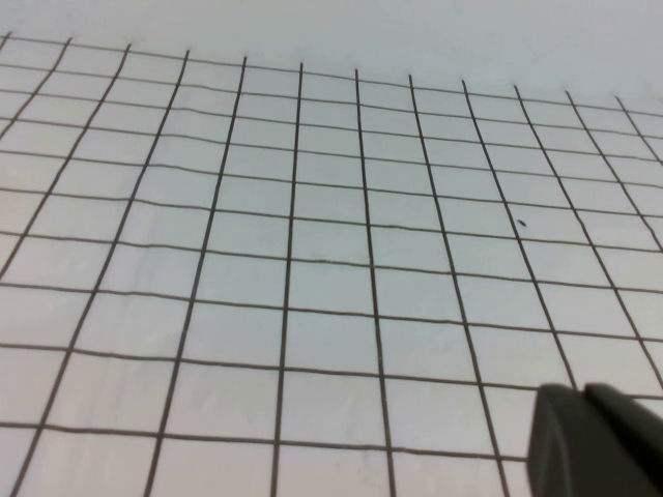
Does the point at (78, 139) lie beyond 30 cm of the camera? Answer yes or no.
yes
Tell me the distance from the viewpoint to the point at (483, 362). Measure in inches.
11.6
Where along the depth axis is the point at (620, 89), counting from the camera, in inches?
19.7
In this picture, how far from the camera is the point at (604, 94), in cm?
50.1
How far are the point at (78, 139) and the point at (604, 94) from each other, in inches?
15.5
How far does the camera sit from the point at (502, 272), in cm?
34.2
